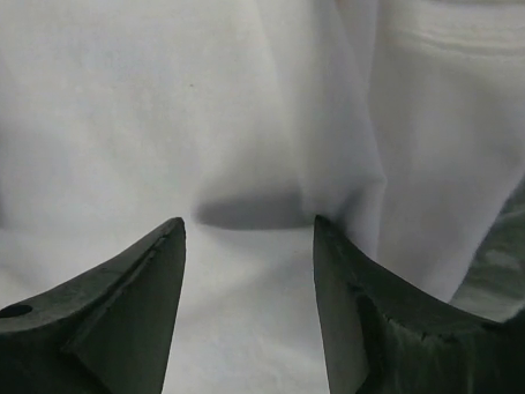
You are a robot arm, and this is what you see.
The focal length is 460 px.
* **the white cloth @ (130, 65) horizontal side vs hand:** left
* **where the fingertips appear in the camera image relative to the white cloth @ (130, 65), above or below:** below
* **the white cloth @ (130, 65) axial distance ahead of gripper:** 4 cm
